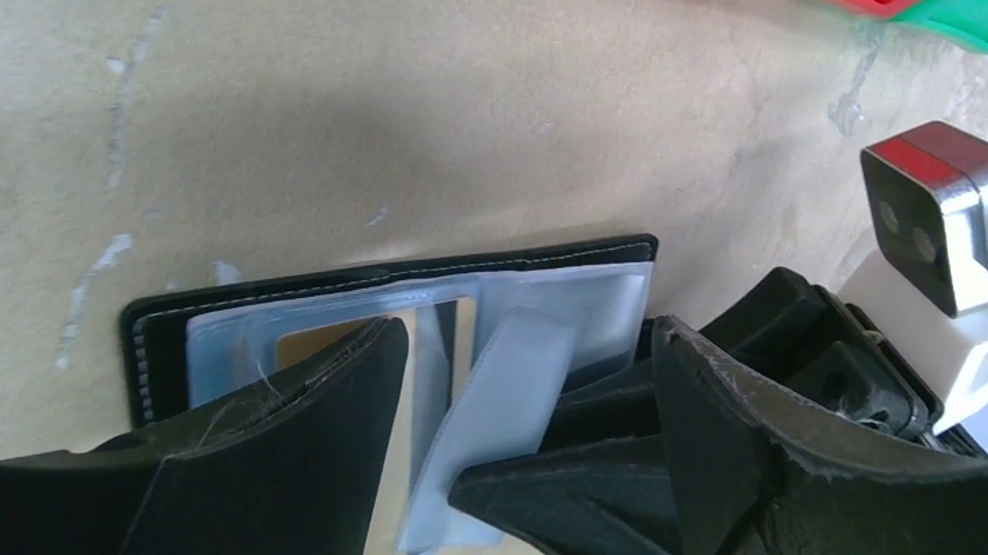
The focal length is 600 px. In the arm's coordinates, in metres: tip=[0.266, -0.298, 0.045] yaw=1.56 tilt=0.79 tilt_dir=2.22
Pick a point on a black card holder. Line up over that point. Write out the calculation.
Black card holder: pixel (154, 319)
Where the gripper would land: (466, 287)
Offset right in the image ≈ -0.073 m
Offset up in the image ≈ 0.013 m, after correcting for the viewing angle (in raw pixels, the point is below the landing spot)
Image right, in the arm's axes = (cos(yaw), sin(yaw)) = (cos(1.56), sin(1.56)) = (0.011, 1.000)
Image up, in the arm's axes = (-sin(yaw), cos(yaw)) = (-1.000, 0.011)
Move = offset right · image right + offset up · image up = -0.073 · (0.011, 1.000) + 0.013 · (-1.000, 0.011) = (-0.014, -0.073) m
Target = tip + move = (0.266, -0.298) + (-0.014, -0.073) = (0.252, -0.371) m
Length of the move = √((-0.014)² + (-0.073)²) = 0.074 m
Lined up before the move (within 0.02 m)? 0.074 ≥ 0.02, so no
